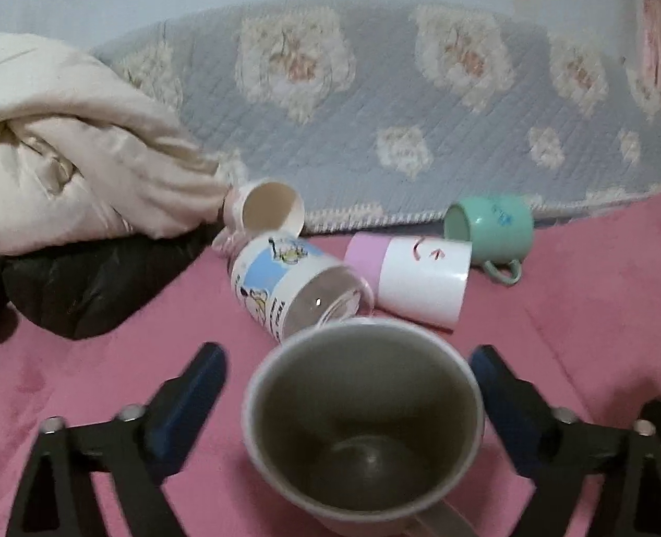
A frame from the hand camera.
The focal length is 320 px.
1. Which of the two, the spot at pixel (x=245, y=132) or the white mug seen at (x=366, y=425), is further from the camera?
the spot at pixel (x=245, y=132)
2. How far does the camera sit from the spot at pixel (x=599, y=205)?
approx. 18.5 inches
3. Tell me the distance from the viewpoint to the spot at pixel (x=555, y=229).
approx. 17.1 inches
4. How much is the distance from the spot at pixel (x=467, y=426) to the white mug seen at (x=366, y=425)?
approx. 2.9 inches
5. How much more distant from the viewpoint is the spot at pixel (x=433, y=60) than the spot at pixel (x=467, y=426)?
approx. 13.0 inches
